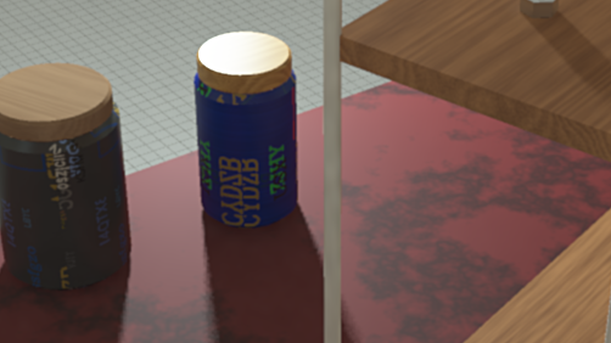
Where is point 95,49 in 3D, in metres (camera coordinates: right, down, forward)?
(-0.408, -0.238, 2.931)

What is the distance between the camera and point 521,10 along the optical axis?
69.8 cm

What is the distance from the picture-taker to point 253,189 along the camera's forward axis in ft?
3.341

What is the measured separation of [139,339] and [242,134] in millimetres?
154

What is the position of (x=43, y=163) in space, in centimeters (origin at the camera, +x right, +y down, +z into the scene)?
(-16.1, -0.5, 92.5)

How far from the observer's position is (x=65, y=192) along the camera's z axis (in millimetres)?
938

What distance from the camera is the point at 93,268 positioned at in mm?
976

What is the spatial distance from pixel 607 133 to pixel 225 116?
42.2cm

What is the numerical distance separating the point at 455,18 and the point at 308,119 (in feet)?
1.571

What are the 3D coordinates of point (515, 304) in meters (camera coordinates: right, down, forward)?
(0.134, 0.085, 0.944)

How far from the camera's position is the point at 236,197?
1023mm

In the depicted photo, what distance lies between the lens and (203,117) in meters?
1.003

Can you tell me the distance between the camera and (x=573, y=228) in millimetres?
1039

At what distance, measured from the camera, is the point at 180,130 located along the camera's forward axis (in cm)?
267.0

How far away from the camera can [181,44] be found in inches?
116.00
